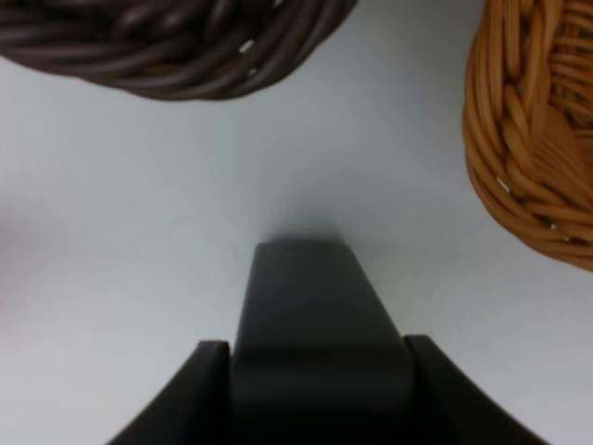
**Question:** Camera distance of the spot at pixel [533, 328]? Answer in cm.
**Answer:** 21.2 centimeters

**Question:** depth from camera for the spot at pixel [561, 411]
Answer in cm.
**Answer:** 9.8 centimeters

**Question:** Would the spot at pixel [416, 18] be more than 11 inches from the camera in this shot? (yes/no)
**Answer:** no

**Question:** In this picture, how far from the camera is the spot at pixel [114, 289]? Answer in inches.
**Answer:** 8.0 inches

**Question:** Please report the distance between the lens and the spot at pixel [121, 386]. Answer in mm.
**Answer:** 208 millimeters

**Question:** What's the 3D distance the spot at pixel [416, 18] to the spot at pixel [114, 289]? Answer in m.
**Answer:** 0.143 meters

